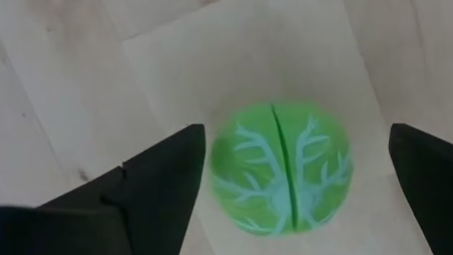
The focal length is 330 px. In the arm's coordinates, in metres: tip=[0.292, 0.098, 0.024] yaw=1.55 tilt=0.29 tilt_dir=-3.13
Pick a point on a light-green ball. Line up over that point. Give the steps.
Light-green ball: at (281, 167)
Going straight down, the gripper lands at: (301, 141)
Gap right in the image ≈ -0.007 m
Gap up in the image ≈ -0.006 m
Image right, in the arm's axes = (cos(yaw), sin(yaw)) = (cos(1.55), sin(1.55)) = (0.021, 1.000)
Image up, in the arm's axes = (-sin(yaw), cos(yaw)) = (-1.000, 0.021)
Move = gap right × image right + gap up × image up = -0.007 × (0.021, 1.000) + (-0.006) × (-1.000, 0.021) = (0.006, -0.007) m
Goal = tip + move = (0.292, 0.098) + (0.006, -0.007) = (0.298, 0.091) m
Length of the move = √(0.006² + (-0.007)²) = 0.009 m
Already lined up (within 0.02 m)? 0.009 < 0.02, so yes
